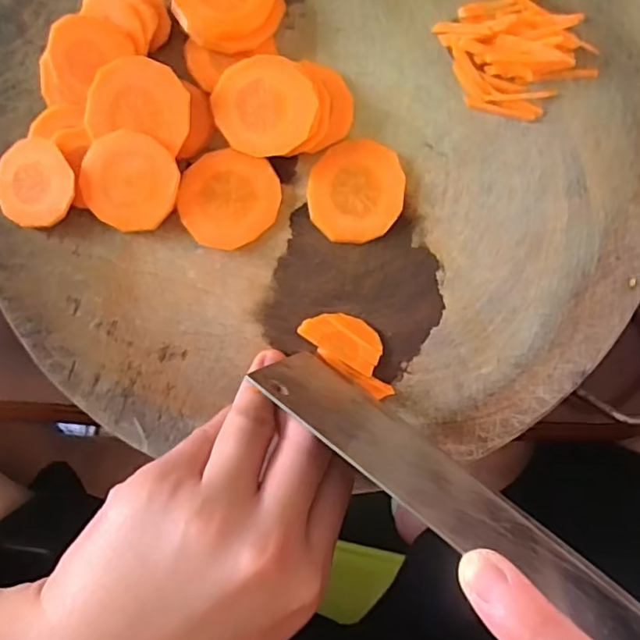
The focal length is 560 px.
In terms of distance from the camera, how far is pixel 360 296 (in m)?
0.268

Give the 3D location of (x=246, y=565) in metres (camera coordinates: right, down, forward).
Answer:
(-0.023, 0.076, 0.173)

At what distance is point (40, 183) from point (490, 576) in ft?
0.807

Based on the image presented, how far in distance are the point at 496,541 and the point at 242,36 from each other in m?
0.244

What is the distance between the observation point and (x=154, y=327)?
0.268 metres

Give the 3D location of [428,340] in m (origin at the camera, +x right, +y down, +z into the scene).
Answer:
(0.052, 0.010, 0.266)

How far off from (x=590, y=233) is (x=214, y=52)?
0.658 feet

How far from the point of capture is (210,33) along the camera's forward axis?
262mm

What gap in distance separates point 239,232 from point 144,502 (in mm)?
133

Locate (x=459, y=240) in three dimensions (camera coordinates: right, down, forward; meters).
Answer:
(0.067, -0.039, 0.269)

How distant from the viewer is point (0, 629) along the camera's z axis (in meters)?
0.171

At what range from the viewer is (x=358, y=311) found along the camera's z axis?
0.267 meters

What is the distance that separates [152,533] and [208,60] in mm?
214

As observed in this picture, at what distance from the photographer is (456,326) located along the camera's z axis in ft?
0.874

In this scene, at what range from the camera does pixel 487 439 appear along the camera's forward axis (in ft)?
0.864

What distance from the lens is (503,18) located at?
26.5 centimetres

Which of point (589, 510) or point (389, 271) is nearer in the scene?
point (389, 271)

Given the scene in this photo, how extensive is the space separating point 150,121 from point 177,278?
7.3 cm

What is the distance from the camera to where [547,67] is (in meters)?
0.265

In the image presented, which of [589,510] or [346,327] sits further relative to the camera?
[589,510]
